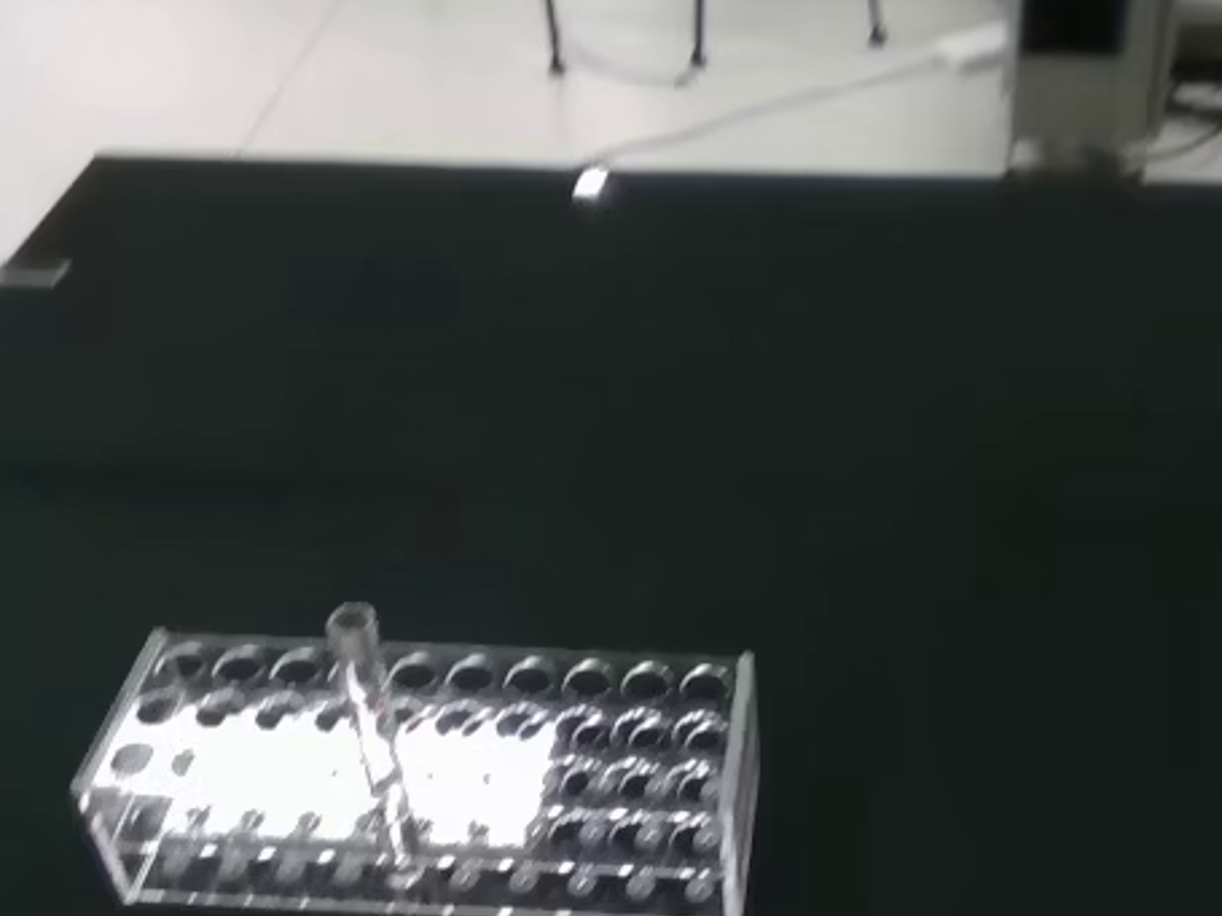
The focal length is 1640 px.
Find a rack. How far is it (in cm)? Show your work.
Pixel: (431, 780)
Endpoints: (408, 915), (421, 646)
Size in pixels = √((421 − 408)² + (915 − 646)²) = 269 px
Real size ≈ 10.5 cm
Distance from the camera = focal length × real size / size in pixels = 1640 × 10.5 / 269 = 64.0 cm
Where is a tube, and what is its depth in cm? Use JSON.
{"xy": [363, 705], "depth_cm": 60.1}
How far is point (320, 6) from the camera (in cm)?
289.8
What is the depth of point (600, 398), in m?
0.913
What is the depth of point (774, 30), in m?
2.832
